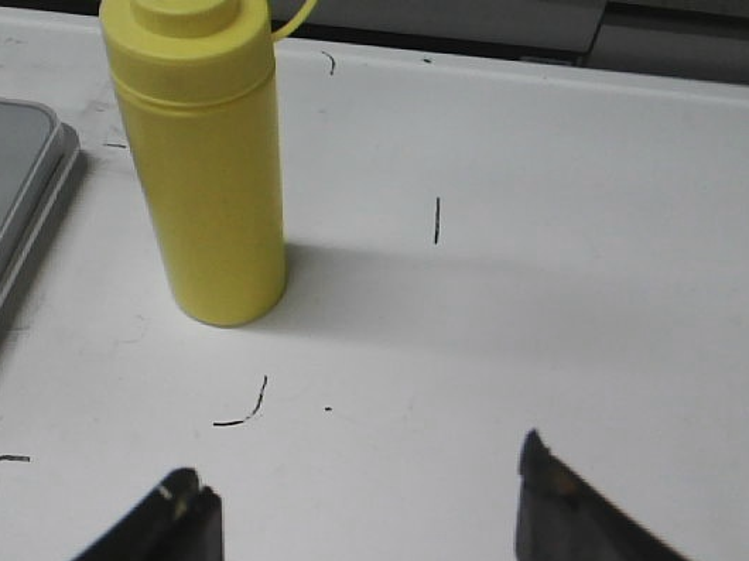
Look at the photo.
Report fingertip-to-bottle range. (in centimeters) 18.7
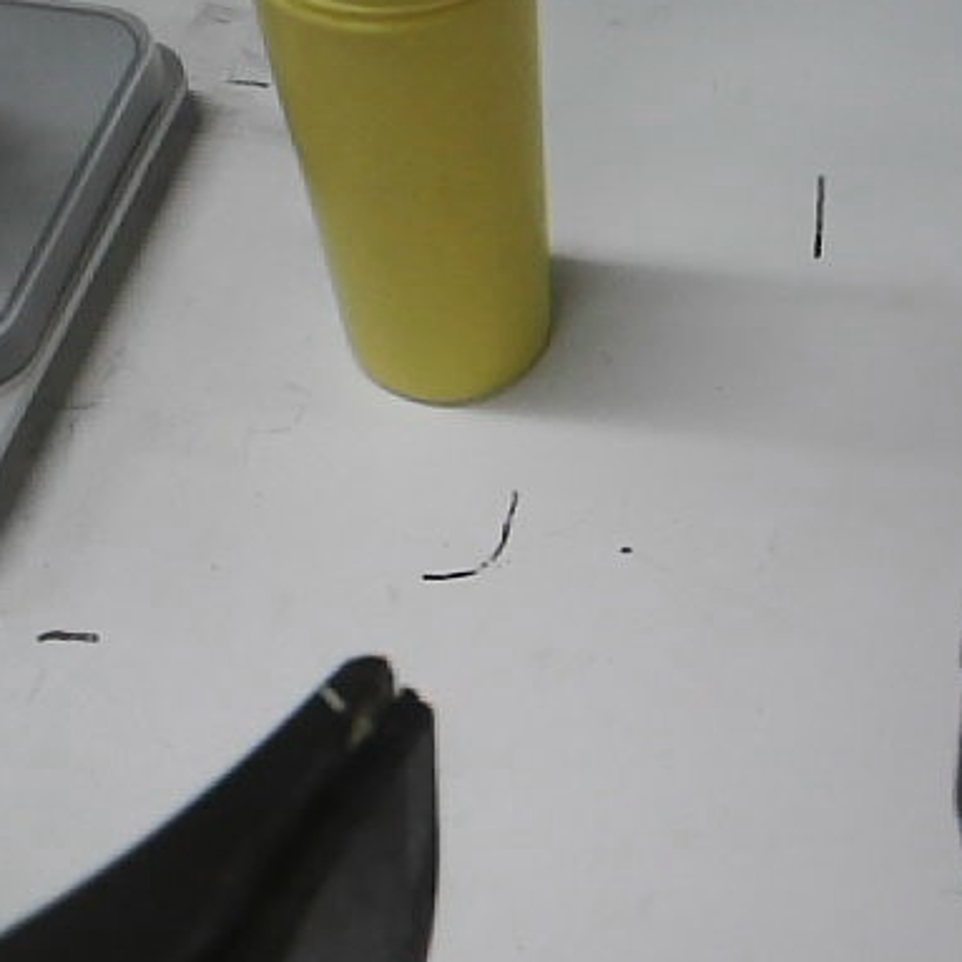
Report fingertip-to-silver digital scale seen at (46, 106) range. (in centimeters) 35.1
